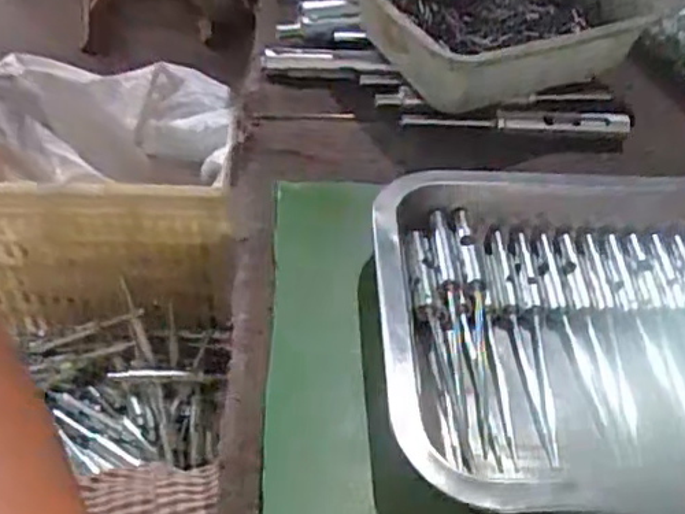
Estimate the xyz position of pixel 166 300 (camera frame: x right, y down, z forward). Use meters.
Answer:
(-0.214, 0.054, 0.971)

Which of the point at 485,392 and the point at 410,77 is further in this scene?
the point at 410,77

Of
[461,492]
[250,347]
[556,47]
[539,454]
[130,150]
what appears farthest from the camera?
[130,150]

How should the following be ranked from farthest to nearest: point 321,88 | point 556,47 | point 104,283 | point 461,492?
point 104,283 → point 321,88 → point 556,47 → point 461,492

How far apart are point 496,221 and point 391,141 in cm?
10.1

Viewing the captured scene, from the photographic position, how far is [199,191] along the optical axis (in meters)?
0.861

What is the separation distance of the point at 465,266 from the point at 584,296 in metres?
0.063

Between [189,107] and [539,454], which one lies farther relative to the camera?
[189,107]

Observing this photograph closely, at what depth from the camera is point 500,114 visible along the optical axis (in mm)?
481

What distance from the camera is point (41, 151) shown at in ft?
3.094

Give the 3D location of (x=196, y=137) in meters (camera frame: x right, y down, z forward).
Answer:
(-0.195, -0.160, 1.072)

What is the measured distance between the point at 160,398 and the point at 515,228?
2.070ft

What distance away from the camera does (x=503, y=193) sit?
0.405 m

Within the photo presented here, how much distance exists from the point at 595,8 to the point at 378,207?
0.842 ft

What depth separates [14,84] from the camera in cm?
97.6

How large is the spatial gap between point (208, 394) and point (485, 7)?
1.948 ft

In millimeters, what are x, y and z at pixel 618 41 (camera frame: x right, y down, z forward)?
(176, -137, 489)

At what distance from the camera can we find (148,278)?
37.04 inches

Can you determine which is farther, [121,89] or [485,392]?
[121,89]

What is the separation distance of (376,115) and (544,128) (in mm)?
106

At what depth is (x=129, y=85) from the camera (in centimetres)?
110.9

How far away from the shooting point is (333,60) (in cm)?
51.0

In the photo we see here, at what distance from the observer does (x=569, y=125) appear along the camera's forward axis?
0.487 m
